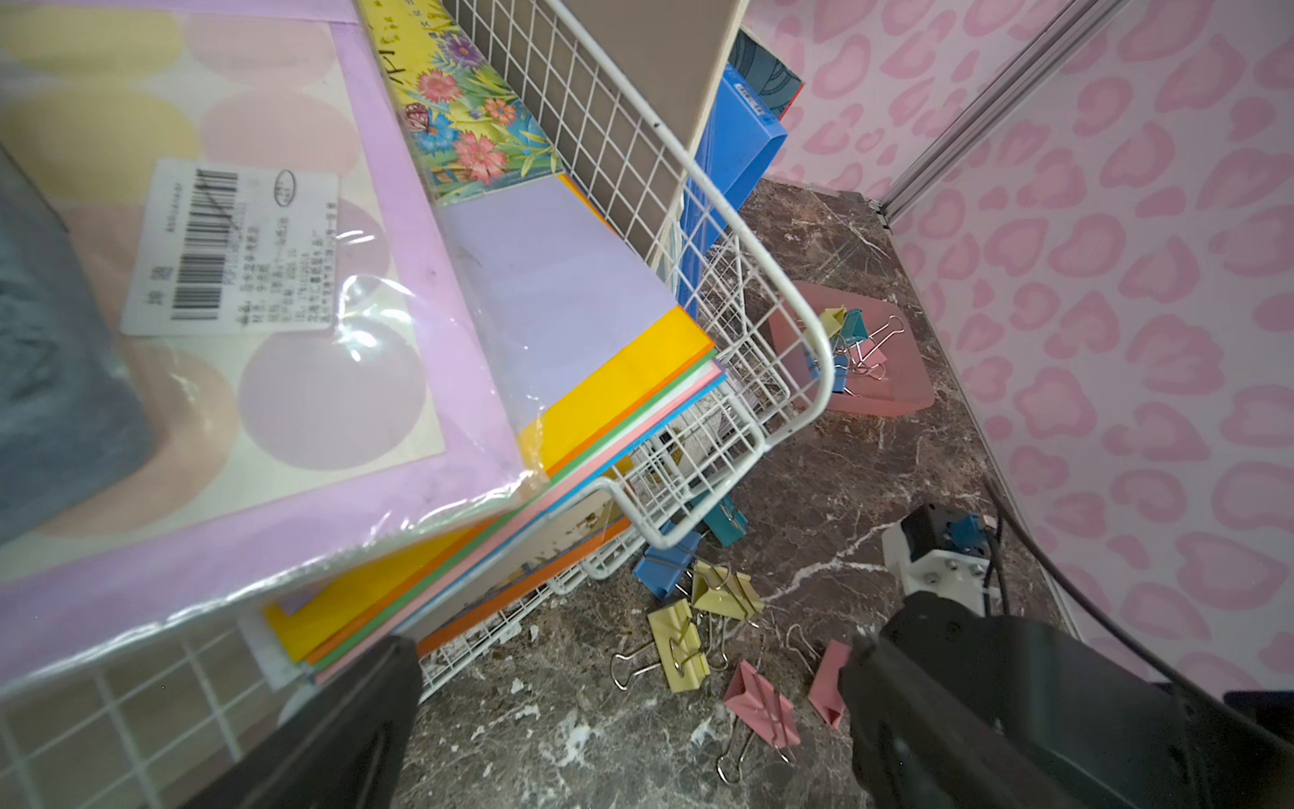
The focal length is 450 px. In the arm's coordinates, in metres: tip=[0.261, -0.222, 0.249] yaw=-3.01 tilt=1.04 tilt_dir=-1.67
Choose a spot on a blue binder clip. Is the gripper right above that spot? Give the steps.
Blue binder clip: at (662, 577)
Where the gripper would land: (492, 677)
Gap right in the image ≈ 0.111 m
Gap up in the image ≈ 0.061 m
Image right, in the arm's axes = (cos(yaw), sin(yaw)) = (cos(-3.01), sin(-3.01)) = (-0.991, -0.131)
Image up, in the arm's axes = (-sin(yaw), cos(yaw)) = (0.131, -0.991)
Move = gap right · image right + gap up · image up = 0.111 · (-0.991, -0.131) + 0.061 · (0.131, -0.991) = (-0.102, -0.075) m
Goal = tip + move = (0.261, -0.222) + (-0.102, -0.075) = (0.159, -0.297) m
Distance to move = √((-0.102)² + (-0.075)²) = 0.127 m
Lined up (within 0.02 m)? 0.127 ≥ 0.02, so no
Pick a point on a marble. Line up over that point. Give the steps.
Marble: at (528, 734)
Where the gripper would land: (492, 677)
Gap right in the image ≈ 0.026 m
Gap up in the image ≈ -0.029 m
Image right, in the arm's axes = (cos(yaw), sin(yaw)) = (cos(-3.01), sin(-3.01)) = (-0.991, -0.131)
Image up, in the arm's axes = (-sin(yaw), cos(yaw)) = (0.131, -0.991)
Move = gap right · image right + gap up · image up = 0.026 · (-0.991, -0.131) + (-0.029) · (0.131, -0.991) = (-0.030, 0.025) m
Goal = tip + move = (0.261, -0.222) + (-0.030, 0.025) = (0.231, -0.197) m
Distance to move = √((-0.030)² + 0.025²) = 0.039 m
Lined up before moving (within 0.02 m)? 0.039 ≥ 0.02, so no
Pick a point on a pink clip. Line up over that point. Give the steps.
Pink clip: at (752, 695)
Where the gripper would land: (492, 677)
Gap right in the image ≈ 0.179 m
Gap up in the image ≈ -0.010 m
Image right, in the arm's axes = (cos(yaw), sin(yaw)) = (cos(-3.01), sin(-3.01)) = (-0.991, -0.131)
Image up, in the arm's axes = (-sin(yaw), cos(yaw)) = (0.131, -0.991)
Move = gap right · image right + gap up · image up = 0.179 · (-0.991, -0.131) + (-0.010) · (0.131, -0.991) = (-0.179, -0.014) m
Goal = tip + move = (0.261, -0.222) + (-0.179, -0.014) = (0.082, -0.236) m
Distance to move = √((-0.179)² + (-0.014)²) = 0.180 m
Lined up before moving (within 0.02 m)? 0.180 ≥ 0.02, so no
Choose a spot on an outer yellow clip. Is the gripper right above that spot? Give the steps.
Outer yellow clip: at (671, 625)
Where the gripper would land: (492, 677)
Gap right in the image ≈ 0.116 m
Gap up in the image ≈ 0.031 m
Image right, in the arm's axes = (cos(yaw), sin(yaw)) = (cos(-3.01), sin(-3.01)) = (-0.991, -0.131)
Image up, in the arm's axes = (-sin(yaw), cos(yaw)) = (0.131, -0.991)
Move = gap right · image right + gap up · image up = 0.116 · (-0.991, -0.131) + 0.031 · (0.131, -0.991) = (-0.111, -0.046) m
Goal = tip + move = (0.261, -0.222) + (-0.111, -0.046) = (0.150, -0.268) m
Distance to move = √((-0.111)² + (-0.046)²) = 0.120 m
Lined up (within 0.02 m)? 0.120 ≥ 0.02, so no
